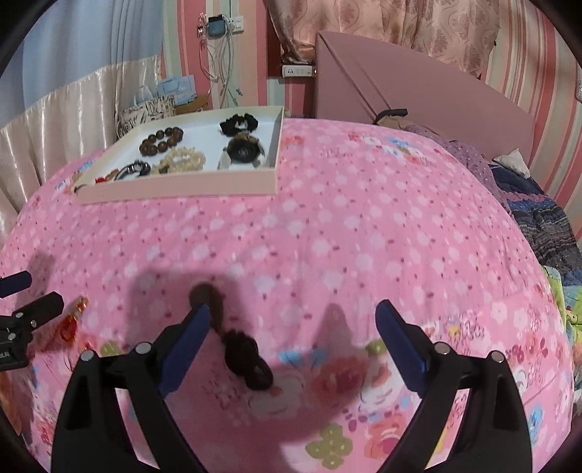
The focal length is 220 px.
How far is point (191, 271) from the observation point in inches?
6.78

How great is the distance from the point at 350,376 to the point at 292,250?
111 millimetres

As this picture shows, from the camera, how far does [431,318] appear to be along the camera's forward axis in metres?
0.142

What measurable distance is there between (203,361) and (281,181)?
0.669 feet

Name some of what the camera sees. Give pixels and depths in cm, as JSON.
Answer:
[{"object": "dark brown knotted pendant", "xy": [244, 352], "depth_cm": 12.0}]

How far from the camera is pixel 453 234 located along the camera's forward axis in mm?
200

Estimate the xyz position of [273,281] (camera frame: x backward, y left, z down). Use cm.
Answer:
(-16.9, 1.3, 3.3)

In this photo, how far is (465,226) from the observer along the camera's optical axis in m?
0.209

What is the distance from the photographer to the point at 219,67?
0.831m

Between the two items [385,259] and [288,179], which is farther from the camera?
[288,179]

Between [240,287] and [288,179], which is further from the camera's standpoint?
[288,179]

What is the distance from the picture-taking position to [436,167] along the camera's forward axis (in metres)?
0.303

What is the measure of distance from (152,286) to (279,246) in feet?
0.382

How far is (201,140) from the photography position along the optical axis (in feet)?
1.125

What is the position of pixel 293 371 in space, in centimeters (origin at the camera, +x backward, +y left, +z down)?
(-12.3, -0.1, 8.3)

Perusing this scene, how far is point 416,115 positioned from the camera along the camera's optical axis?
92.6 cm

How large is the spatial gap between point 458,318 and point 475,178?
0.320m

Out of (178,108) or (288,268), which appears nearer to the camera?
(288,268)
